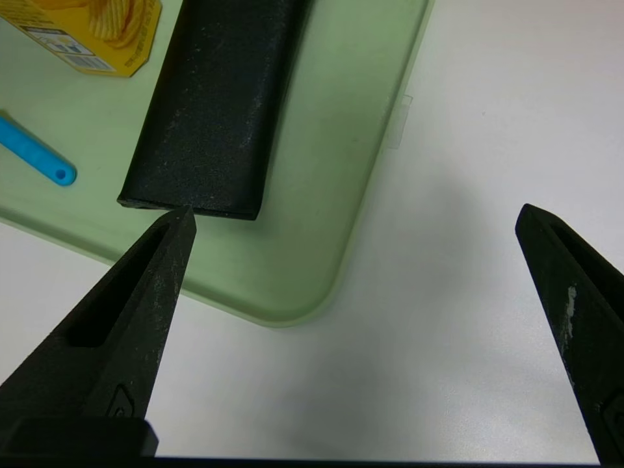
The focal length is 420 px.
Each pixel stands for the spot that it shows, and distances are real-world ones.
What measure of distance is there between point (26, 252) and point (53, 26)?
138 mm

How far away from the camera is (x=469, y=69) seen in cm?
22.3

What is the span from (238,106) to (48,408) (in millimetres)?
173

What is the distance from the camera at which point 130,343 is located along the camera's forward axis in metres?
0.078

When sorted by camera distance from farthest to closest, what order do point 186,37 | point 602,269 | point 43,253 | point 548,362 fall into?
point 43,253, point 186,37, point 548,362, point 602,269

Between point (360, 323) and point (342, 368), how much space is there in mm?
25

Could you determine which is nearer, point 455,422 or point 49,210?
point 455,422

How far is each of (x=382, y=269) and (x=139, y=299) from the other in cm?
15.1

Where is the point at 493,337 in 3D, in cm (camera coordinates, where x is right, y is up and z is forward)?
(8.7, -5.0, 19.9)

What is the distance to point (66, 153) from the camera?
0.894 feet

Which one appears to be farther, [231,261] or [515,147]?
[231,261]

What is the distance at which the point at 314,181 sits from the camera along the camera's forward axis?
0.757ft

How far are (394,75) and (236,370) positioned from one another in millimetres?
181

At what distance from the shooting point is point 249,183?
0.209 metres

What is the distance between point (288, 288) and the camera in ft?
0.738

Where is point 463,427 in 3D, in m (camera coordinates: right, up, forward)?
(0.071, -0.091, 0.196)

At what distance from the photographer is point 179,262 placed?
0.353 feet

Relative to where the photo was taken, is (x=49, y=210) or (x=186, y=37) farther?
(x=49, y=210)

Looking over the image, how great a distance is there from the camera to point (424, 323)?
0.681 ft

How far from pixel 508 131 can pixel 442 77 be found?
0.046 meters

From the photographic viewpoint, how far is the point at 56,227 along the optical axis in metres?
0.266

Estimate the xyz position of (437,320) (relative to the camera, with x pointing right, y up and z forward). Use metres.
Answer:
(0.062, -0.043, 0.206)

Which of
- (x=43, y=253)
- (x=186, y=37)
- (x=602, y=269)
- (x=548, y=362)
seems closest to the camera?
(x=602, y=269)
